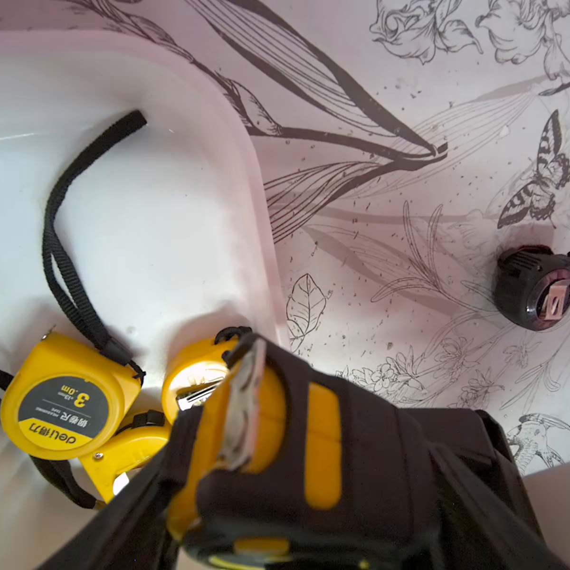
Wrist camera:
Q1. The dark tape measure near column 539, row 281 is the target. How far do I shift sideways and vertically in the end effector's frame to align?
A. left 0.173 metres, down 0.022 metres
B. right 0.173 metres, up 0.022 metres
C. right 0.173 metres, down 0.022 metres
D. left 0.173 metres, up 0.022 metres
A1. C. right 0.173 metres, down 0.022 metres

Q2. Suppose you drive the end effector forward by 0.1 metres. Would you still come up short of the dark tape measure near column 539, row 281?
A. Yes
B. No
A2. A. Yes

